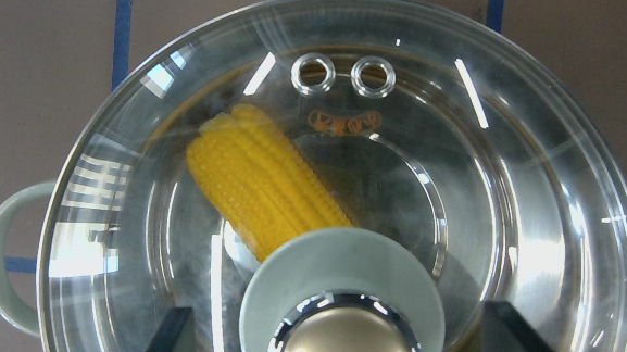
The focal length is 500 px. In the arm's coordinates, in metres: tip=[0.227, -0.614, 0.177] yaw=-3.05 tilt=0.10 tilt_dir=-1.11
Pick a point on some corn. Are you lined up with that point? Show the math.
Corn: pixel (246, 164)
Spot straight below the gripper: (336, 316)
Error right in the picture ~ -0.039 m
Error up in the picture ~ 0.044 m
Picture right, in the arm's axes = (cos(yaw), sin(yaw)) = (cos(-3.05), sin(-3.05)) = (-0.996, -0.091)
Picture up, in the arm's axes = (-sin(yaw), cos(yaw)) = (0.091, -0.996)
Move = error right * picture right + error up * picture up = -0.039 * (-0.996, -0.091) + 0.044 * (0.091, -0.996) = (0.043, -0.040) m
Target = tip + move = (0.227, -0.614) + (0.043, -0.040) = (0.270, -0.654) m
Length of the move = sqrt(0.043**2 + (-0.040)**2) = 0.059 m
Lined up (within 0.02 m)? 0.059 >= 0.02, so no
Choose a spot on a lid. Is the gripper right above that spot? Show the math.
Lid: pixel (443, 142)
Spot straight below the gripper: (336, 316)
Error right in the picture ~ 0.064 m
Error up in the picture ~ 0.051 m
Picture right, in the arm's axes = (cos(yaw), sin(yaw)) = (cos(-3.05), sin(-3.05)) = (-0.996, -0.091)
Picture up, in the arm's axes = (-sin(yaw), cos(yaw)) = (0.091, -0.996)
Move = error right * picture right + error up * picture up = 0.064 * (-0.996, -0.091) + 0.051 * (0.091, -0.996) = (-0.059, -0.057) m
Target = tip + move = (0.227, -0.614) + (-0.059, -0.057) = (0.168, -0.671) m
Length of the move = sqrt((-0.059)**2 + (-0.057)**2) = 0.082 m
Lined up (within 0.02 m)? 0.082 >= 0.02, so no
